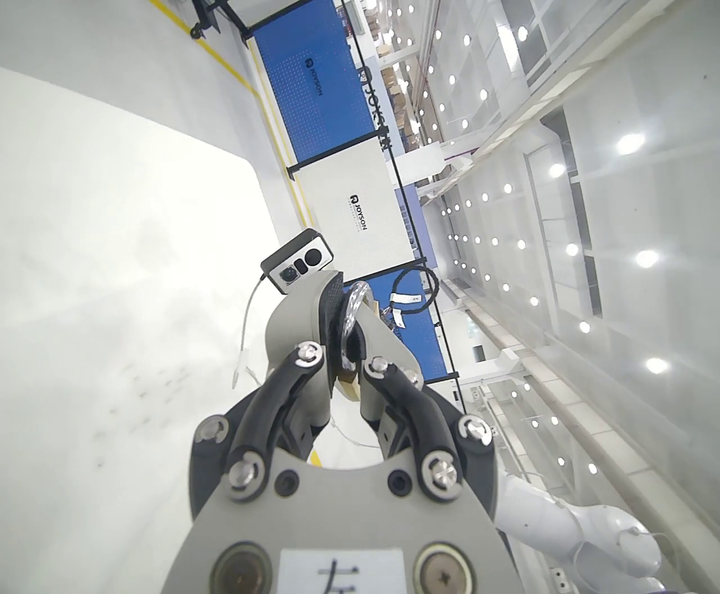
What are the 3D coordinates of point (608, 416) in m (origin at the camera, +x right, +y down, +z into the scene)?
(3.883, 1.780, 3.744)

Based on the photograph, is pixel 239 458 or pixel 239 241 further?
pixel 239 241

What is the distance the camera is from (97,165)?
0.854ft

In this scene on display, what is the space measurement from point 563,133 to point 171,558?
17.410 ft

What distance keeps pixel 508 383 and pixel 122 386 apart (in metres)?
6.498

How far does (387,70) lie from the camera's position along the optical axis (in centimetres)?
603.3

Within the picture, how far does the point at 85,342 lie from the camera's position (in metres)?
0.218

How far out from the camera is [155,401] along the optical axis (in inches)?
10.47

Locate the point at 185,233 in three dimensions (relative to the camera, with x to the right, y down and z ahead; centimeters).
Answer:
(-22.7, -8.9, 36.5)

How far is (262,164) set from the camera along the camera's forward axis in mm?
2426

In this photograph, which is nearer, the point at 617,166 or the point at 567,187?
the point at 617,166

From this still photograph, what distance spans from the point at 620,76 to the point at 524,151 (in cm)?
176.5

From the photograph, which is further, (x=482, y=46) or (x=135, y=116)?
(x=482, y=46)

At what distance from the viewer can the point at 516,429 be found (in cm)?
496.3

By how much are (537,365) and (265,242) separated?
18.427 ft

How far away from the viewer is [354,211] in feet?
10.203

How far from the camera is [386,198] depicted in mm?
3002

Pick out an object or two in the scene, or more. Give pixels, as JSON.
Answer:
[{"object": "steel shackle", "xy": [353, 305]}]
